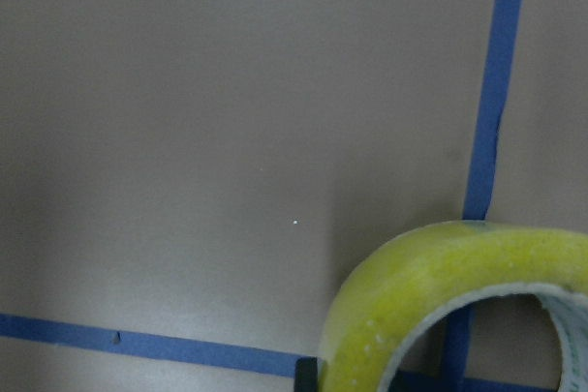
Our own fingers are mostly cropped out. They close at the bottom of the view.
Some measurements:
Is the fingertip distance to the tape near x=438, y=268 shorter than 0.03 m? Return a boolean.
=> False
